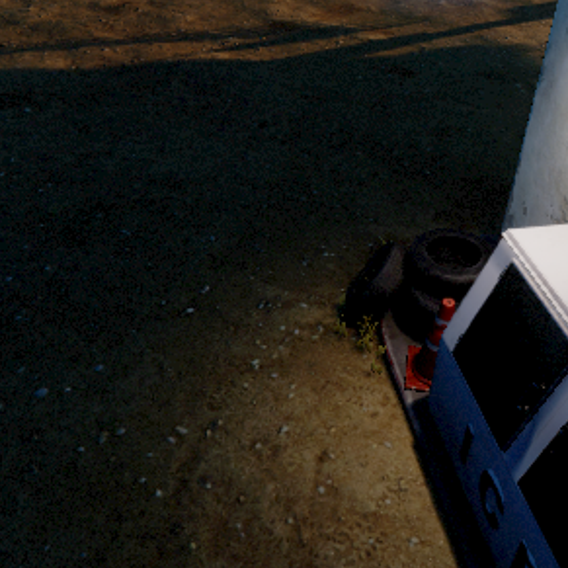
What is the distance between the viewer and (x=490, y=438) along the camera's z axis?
335 centimetres

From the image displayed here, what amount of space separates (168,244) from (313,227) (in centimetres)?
141

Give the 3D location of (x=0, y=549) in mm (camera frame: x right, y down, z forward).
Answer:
(-1582, 1508, 4046)

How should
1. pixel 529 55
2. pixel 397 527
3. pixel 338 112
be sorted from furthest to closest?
pixel 529 55, pixel 338 112, pixel 397 527

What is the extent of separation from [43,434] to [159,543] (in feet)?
4.04

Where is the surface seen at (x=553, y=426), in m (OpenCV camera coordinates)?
(1.31, 0.69, 2.93)

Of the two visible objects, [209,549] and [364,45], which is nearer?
[209,549]

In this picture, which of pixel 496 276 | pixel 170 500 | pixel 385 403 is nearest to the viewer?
pixel 496 276

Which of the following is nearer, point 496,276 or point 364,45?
point 496,276

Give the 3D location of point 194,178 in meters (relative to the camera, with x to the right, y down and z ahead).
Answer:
(-0.96, -1.20, 7.17)

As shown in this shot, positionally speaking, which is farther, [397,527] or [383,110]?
[383,110]

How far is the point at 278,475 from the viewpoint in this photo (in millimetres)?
4184

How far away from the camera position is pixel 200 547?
3919 mm

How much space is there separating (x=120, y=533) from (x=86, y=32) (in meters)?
9.32

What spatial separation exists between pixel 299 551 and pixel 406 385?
52.2 inches

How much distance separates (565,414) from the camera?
286 centimetres

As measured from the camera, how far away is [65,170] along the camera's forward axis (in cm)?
739

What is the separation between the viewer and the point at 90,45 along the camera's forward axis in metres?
10.4

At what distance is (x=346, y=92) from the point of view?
9126 millimetres

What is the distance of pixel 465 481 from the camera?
150 inches

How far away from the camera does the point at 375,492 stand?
4.01 meters

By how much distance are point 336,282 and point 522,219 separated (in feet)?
5.98

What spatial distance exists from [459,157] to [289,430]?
181 inches
